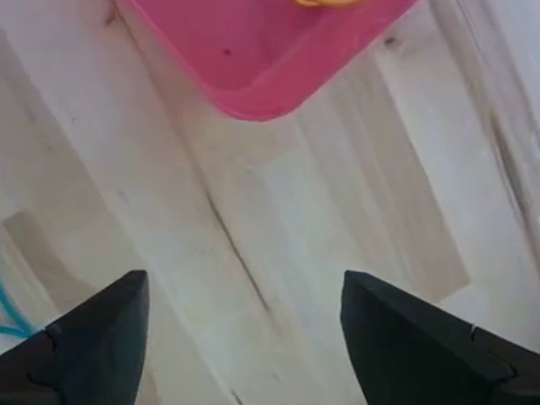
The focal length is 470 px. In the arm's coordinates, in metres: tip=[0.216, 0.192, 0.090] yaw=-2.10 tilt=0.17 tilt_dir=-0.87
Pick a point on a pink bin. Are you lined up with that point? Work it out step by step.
Pink bin: pixel (262, 47)
Where the gripper would land: (220, 213)
Gap right in the image ≈ 0.018 m
Gap up in the image ≈ 0.071 m
Image right, in the arm's axes = (cos(yaw), sin(yaw)) = (cos(-2.10), sin(-2.10)) = (-0.505, -0.863)
Image up, in the arm's axes = (-sin(yaw), cos(yaw)) = (0.863, -0.505)
Move = gap right × image right + gap up × image up = 0.018 × (-0.505, -0.863) + 0.071 × (0.863, -0.505) = (0.052, -0.051) m
Goal = tip + move = (0.216, 0.192) + (0.052, -0.051) = (0.268, 0.141) m
Distance to move = √(0.052² + (-0.051)²) = 0.073 m
Lined up (within 0.02 m)? 0.073 ≥ 0.02, so no
